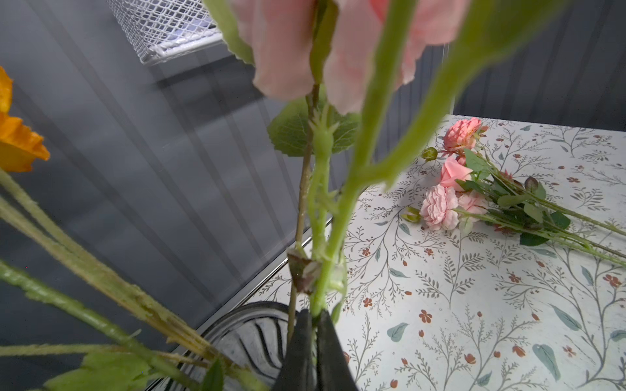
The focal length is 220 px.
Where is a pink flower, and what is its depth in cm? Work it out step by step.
Pixel: (438, 213)
Opposite edges: (439, 184), (439, 228)
Size in pixels = 228 − 184 = 44 px
Real size ≈ 7.1 cm
Distance from the camera = focal length × real size / size in pixels = 220 × 7.1 / 44 = 35.5 cm
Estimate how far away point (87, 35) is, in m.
0.212
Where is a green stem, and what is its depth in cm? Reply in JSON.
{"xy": [55, 297], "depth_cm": 10.3}
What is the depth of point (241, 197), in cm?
37.7
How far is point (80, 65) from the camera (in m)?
0.214
